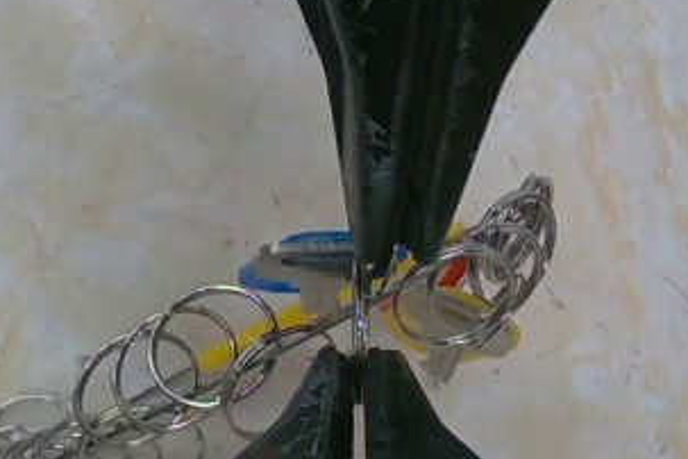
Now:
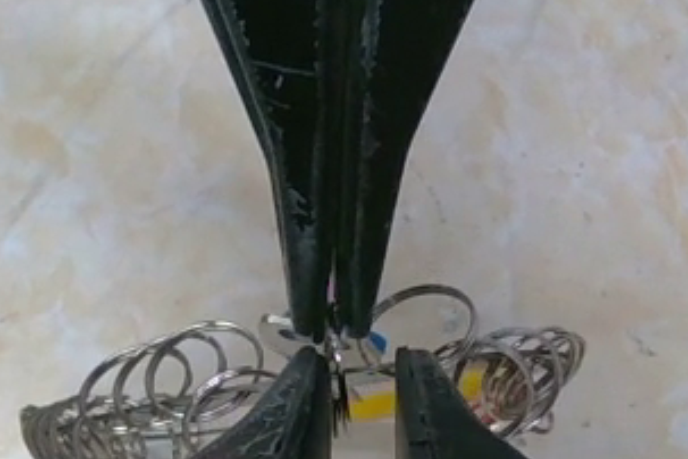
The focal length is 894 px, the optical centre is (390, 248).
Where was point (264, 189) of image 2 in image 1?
[189, 90]
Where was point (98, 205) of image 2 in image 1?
out of view
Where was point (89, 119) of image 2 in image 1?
out of view
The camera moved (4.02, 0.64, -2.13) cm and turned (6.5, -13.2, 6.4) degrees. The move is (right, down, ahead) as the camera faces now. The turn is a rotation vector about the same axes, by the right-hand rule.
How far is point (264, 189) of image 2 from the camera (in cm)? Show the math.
Match in image 1: (189, 90)
Lens distortion: small
Corrected for the turn = (189, 90) rotated by (-6.5, 13.2, -6.4) degrees = (389, 207)
Shift in x = 389 - 264 = 125 px
Pixels from centre = 389 - 390 = -1 px
Depth = (focal length × move right - pixels from centre × move ahead) / shift = (894 × 4.02 - (-1) × (-2.13)) / 125 = (3593.88 - 2.13) / 125 = 3591.75 / 125 = 28.7 cm
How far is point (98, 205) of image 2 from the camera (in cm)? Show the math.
Match in image 1: out of view, so can't triangulate
Estimated depth ≈ 27.7 cm
